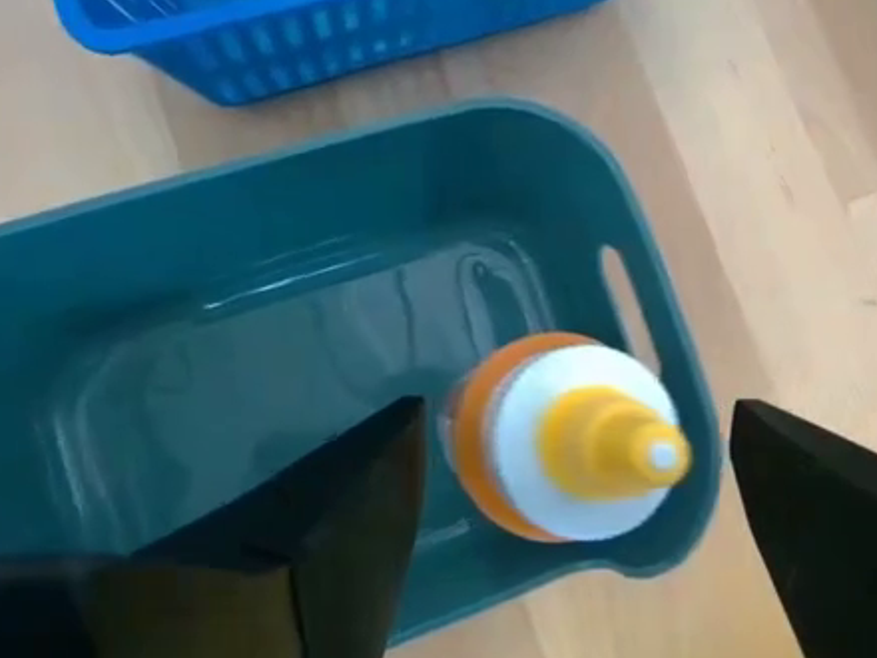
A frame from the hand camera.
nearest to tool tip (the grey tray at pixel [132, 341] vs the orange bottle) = orange bottle
